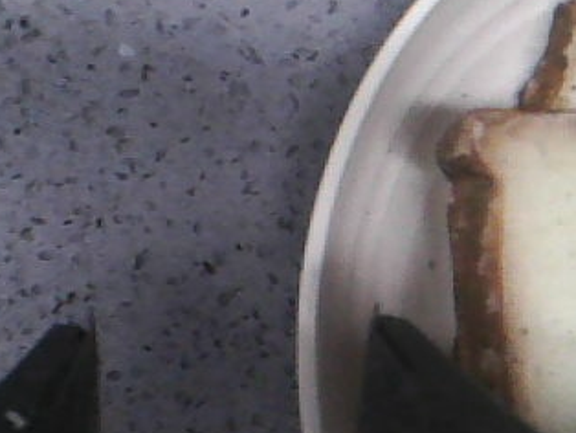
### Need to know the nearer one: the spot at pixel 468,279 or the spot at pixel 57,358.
spot at pixel 57,358

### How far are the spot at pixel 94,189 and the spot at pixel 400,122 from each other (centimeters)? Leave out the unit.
6.2

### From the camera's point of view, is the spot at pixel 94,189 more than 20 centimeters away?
no

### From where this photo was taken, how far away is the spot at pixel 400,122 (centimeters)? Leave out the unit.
17.9

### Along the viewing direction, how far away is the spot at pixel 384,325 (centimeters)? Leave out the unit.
11.8

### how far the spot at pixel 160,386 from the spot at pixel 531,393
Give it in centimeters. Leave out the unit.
6.8

